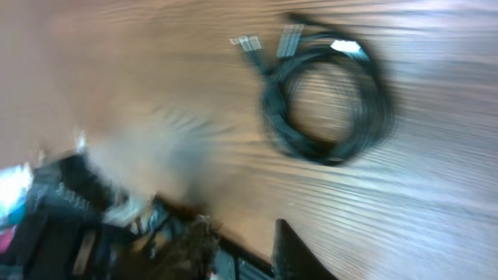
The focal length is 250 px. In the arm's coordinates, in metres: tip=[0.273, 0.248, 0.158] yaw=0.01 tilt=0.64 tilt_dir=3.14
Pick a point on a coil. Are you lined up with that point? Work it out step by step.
Coil: pixel (327, 109)
Spot straight below the gripper: (364, 115)
Gap right in the image ~ -0.035 m
Gap up in the image ~ -0.002 m
Image right, in the arm's axes = (cos(yaw), sin(yaw)) = (cos(0.01), sin(0.01)) = (1.000, 0.010)
Image up, in the arm's axes = (-sin(yaw), cos(yaw)) = (-0.010, 1.000)
Move = gap right * image right + gap up * image up = -0.035 * (1.000, 0.010) + (-0.002) * (-0.010, 1.000) = (-0.035, -0.002) m
New position = tip + move = (0.273, 0.248) + (-0.035, -0.002) = (0.238, 0.246) m
Length of the move = sqrt((-0.035)**2 + (-0.002)**2) = 0.035 m
Lined up (within 0.02 m)? 0.035 >= 0.02, so no
